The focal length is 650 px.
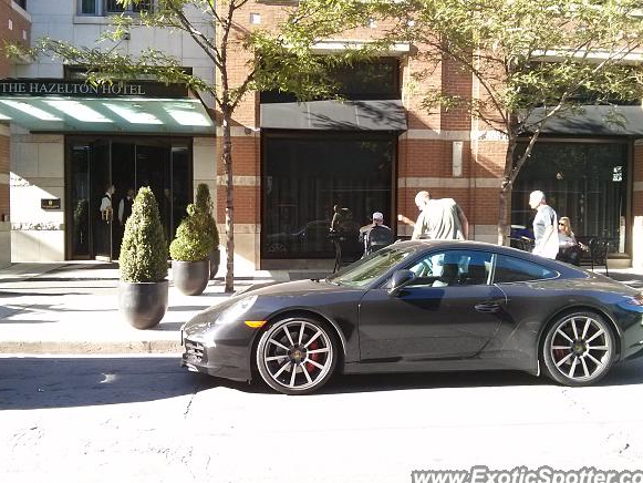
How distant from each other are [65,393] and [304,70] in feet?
20.7

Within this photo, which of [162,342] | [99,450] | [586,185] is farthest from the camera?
[586,185]

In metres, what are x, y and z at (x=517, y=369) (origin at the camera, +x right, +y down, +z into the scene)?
(1.76, 1.15, 5.82)

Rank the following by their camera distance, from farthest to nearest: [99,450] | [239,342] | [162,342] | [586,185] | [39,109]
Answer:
[586,185] > [39,109] > [162,342] > [239,342] > [99,450]

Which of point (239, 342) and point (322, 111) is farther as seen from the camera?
point (322, 111)

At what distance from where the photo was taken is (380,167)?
1535 centimetres

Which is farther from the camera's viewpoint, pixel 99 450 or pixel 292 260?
pixel 292 260

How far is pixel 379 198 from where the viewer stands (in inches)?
606

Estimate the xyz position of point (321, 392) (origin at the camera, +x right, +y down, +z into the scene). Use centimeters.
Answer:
(0, 133, 569)

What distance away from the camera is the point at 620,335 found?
5865 mm

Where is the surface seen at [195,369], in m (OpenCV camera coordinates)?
(-1.13, 1.14, 5.81)

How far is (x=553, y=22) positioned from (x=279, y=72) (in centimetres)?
426

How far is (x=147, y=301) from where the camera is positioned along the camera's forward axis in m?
7.94

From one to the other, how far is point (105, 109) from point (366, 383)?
30.9 ft

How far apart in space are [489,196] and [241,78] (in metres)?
6.19

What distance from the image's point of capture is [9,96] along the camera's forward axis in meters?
11.5

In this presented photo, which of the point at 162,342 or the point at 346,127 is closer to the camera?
the point at 162,342

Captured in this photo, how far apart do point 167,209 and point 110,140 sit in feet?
7.33

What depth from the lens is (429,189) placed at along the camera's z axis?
14.8 metres

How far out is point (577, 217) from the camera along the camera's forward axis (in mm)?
15909

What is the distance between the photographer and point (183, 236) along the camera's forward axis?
1051 cm

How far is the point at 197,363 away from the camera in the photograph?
575 centimetres

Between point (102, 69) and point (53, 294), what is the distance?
390 cm
